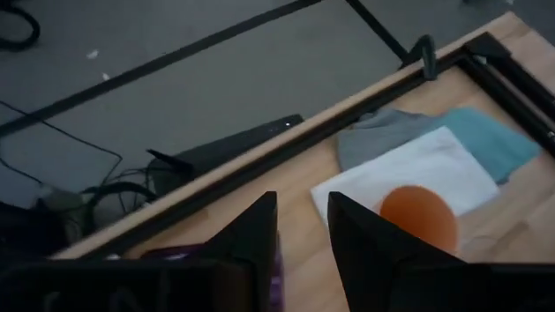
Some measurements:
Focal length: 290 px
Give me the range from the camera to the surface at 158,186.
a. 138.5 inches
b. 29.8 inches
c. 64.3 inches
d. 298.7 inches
b
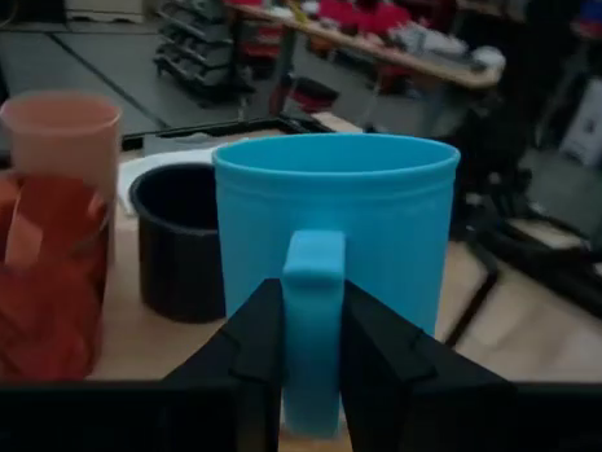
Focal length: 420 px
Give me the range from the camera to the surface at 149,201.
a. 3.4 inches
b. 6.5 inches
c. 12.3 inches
c
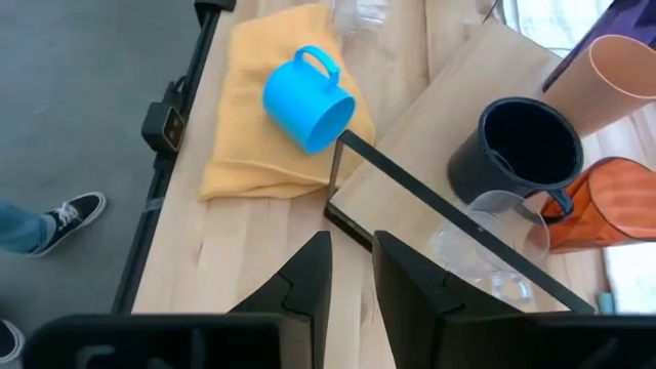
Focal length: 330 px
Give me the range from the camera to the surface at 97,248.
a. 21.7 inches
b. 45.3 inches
b
